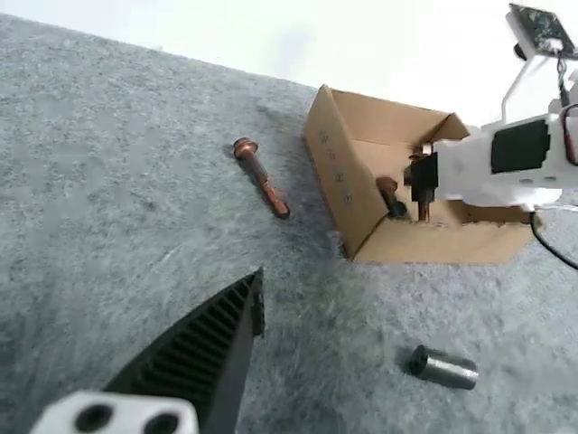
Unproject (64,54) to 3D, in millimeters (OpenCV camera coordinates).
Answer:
(-191, -138, 346)

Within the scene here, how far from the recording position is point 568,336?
11.93 inches

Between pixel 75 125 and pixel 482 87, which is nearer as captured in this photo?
pixel 75 125

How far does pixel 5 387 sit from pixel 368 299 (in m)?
0.196

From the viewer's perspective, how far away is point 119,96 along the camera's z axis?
13.03 inches

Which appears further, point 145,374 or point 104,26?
point 104,26

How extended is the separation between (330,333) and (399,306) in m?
0.060

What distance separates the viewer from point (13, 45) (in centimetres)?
33.3

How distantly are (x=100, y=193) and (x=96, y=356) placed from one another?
0.108 metres

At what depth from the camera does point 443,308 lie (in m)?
0.282

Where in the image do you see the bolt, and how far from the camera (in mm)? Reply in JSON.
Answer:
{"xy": [262, 176], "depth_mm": 306}

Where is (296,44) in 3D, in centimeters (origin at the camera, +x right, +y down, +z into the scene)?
(0.7, -17.9, 42.4)

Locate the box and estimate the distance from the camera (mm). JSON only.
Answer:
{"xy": [348, 176], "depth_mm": 293}

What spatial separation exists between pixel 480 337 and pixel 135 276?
0.224 metres

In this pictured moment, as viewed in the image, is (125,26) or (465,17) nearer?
(125,26)

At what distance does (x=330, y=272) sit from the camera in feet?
0.889

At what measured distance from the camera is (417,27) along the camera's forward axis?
0.432 m

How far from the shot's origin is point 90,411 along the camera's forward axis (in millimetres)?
73

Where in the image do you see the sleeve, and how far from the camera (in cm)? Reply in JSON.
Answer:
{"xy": [442, 365], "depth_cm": 23.1}

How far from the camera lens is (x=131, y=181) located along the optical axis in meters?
0.271
